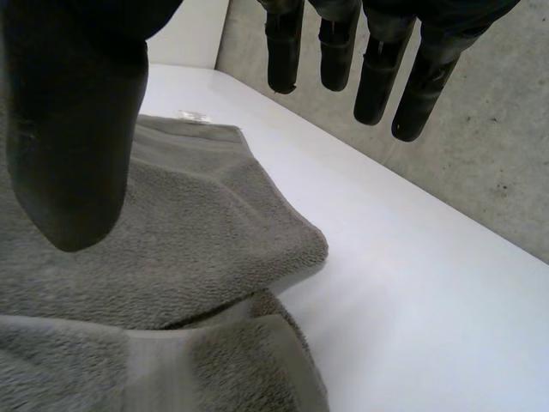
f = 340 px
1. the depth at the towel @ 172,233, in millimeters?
329 millimeters
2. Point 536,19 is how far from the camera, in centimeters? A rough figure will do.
51 centimeters
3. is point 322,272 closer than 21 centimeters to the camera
nope
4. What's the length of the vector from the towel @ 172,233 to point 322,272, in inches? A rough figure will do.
6 inches
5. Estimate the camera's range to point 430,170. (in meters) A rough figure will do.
0.66 meters
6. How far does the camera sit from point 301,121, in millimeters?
800 millimeters
